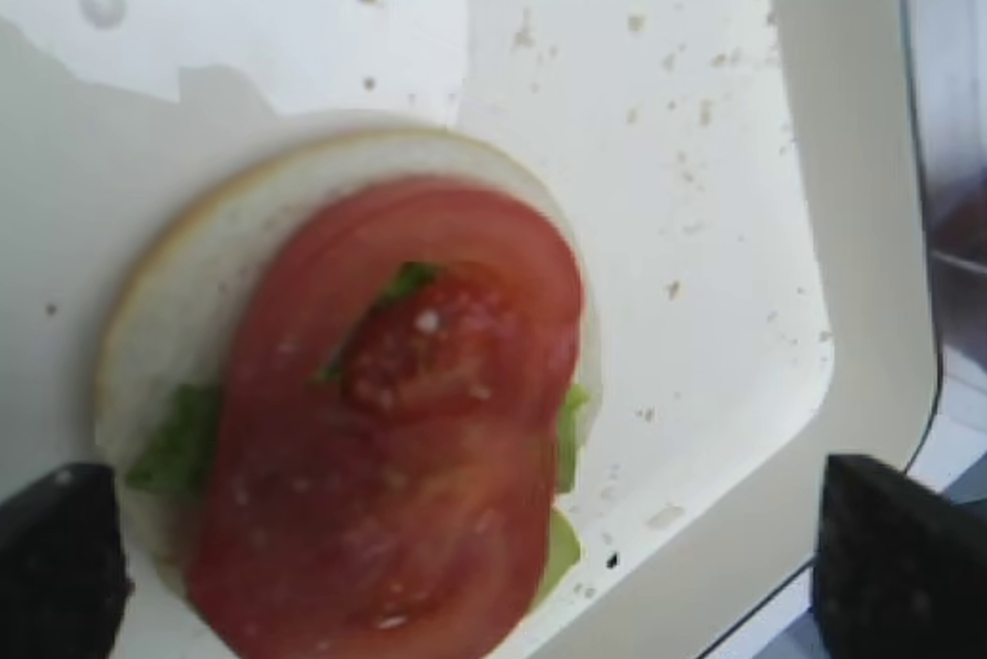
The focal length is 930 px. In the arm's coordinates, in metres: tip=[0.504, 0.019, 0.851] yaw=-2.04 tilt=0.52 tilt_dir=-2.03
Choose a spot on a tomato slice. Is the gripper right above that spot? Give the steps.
Tomato slice: pixel (371, 552)
Where the gripper would land: (372, 427)
Offset right in the image ≈ -0.003 m
Offset up in the image ≈ -0.021 m
Image right, in the arm's axes = (cos(yaw), sin(yaw)) = (cos(-2.04), sin(-2.04)) = (-0.452, -0.892)
Image up, in the arm's axes = (-sin(yaw), cos(yaw)) = (0.892, -0.452)
Move = offset right × image right + offset up × image up = -0.003 × (-0.452, -0.892) + (-0.021) × (0.892, -0.452) = (-0.017, 0.012) m
Goal = tip + move = (0.504, 0.019) + (-0.017, 0.012) = (0.487, 0.031) m
Length of the move = √((-0.017)² + 0.012²) = 0.021 m
Lined up (within 0.02 m)? 0.021 ≥ 0.02, so no
